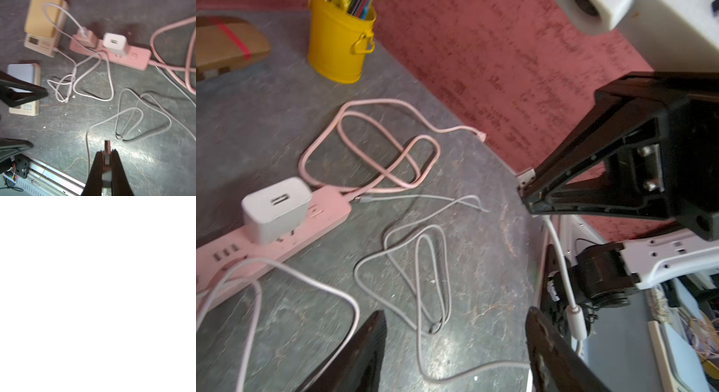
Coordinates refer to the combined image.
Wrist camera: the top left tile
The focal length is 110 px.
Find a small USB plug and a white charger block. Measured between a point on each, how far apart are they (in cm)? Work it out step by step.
Small USB plug: pixel (107, 145), depth ≈ 9.6 cm
White charger block: pixel (116, 43), depth ≈ 22.8 cm
Difference across the image ≈ 14.4 cm
Depth difference = 22.8 - 9.6 = 13.2 cm
Distance = √(difference across the image² + depth difference²) = √(14.4² + 13.2²) = 19.5 cm
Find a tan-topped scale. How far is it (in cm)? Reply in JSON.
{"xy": [42, 20], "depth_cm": 36.3}
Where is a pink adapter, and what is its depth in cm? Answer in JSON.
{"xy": [87, 39], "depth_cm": 26.6}
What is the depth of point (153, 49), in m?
0.278
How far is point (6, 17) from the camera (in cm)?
47.5
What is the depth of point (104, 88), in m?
0.326
